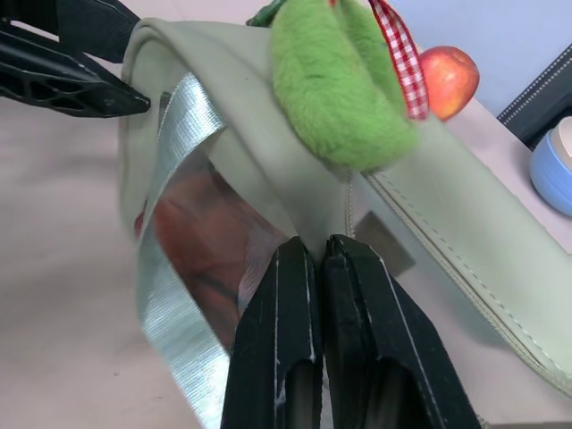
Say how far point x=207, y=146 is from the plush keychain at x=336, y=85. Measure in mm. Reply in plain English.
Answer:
The actual distance between point x=207, y=146 and the plush keychain at x=336, y=85 is close to 39 millimeters.
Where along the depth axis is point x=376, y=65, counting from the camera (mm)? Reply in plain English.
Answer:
Point x=376, y=65 lies at roughly 104 millimeters from the camera.
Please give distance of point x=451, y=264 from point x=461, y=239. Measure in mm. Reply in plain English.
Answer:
Point x=451, y=264 and point x=461, y=239 are 9 millimeters apart.
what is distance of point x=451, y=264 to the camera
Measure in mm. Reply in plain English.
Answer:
The picture puts point x=451, y=264 at a depth of 114 millimeters.
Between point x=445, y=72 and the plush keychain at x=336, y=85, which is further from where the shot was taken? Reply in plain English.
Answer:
For the plush keychain at x=336, y=85 versus point x=445, y=72, the deeper object is point x=445, y=72.
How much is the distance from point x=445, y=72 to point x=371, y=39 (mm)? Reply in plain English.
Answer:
The segment joining point x=445, y=72 and point x=371, y=39 has a length of 340 millimeters.
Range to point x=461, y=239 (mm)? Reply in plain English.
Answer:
The camera sees point x=461, y=239 at a depth of 117 millimeters.
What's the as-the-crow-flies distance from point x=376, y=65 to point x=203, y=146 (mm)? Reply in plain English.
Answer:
The 3D distance between point x=376, y=65 and point x=203, y=146 comes to 56 millimeters.
